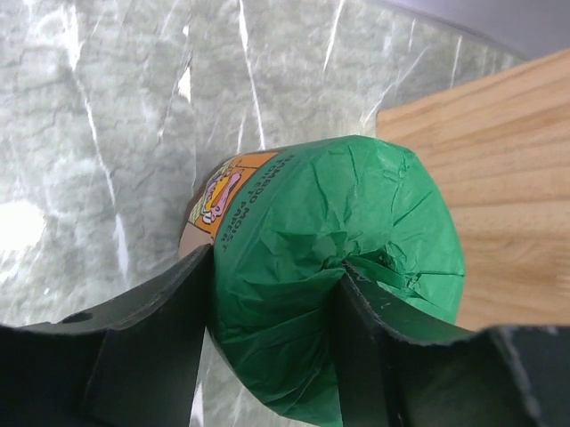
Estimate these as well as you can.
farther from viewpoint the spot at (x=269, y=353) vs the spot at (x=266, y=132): the spot at (x=266, y=132)
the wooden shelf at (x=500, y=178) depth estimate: 20 centimetres
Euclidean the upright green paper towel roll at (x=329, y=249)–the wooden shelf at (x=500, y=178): 15 centimetres
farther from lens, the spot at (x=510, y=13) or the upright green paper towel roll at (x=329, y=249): the spot at (x=510, y=13)
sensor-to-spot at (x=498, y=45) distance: 38 centimetres
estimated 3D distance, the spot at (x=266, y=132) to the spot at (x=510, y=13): 31 centimetres
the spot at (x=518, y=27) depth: 37 centimetres
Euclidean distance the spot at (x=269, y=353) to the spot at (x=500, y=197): 17 centimetres
